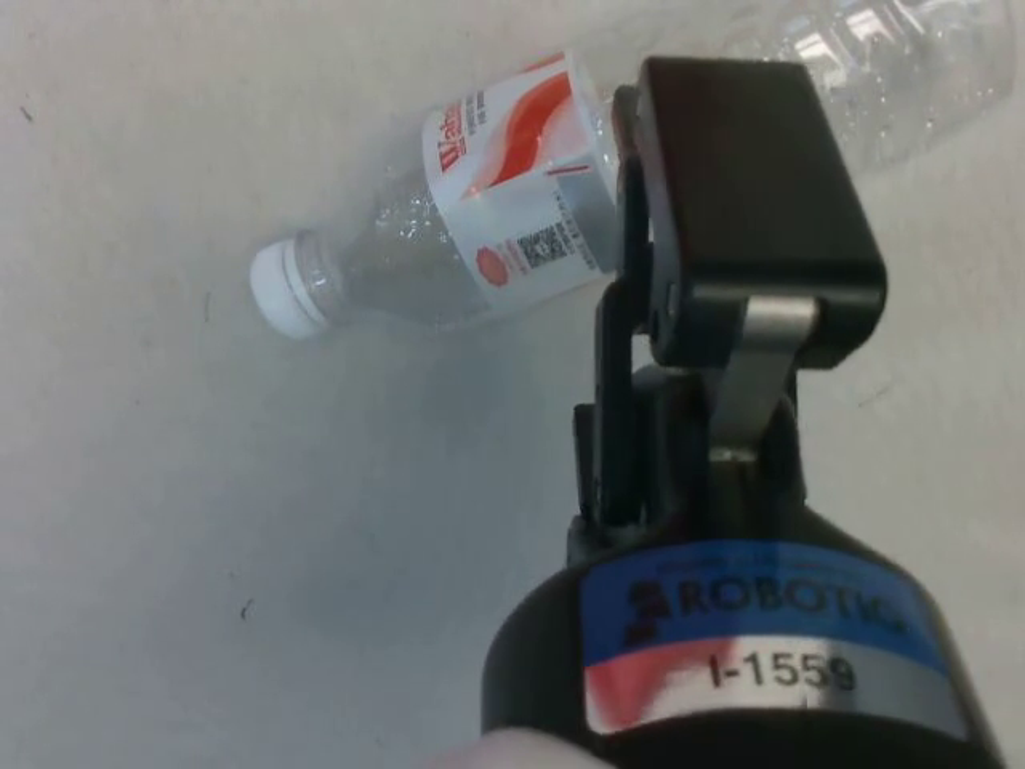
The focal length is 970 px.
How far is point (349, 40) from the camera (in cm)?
29.9
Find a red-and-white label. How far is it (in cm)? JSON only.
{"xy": [510, 161], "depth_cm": 26.4}
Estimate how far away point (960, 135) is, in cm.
32.4
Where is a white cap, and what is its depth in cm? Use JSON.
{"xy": [282, 297], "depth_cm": 30.6}
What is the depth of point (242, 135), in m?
0.32
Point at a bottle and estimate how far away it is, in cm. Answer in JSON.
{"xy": [492, 223], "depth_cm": 27.0}
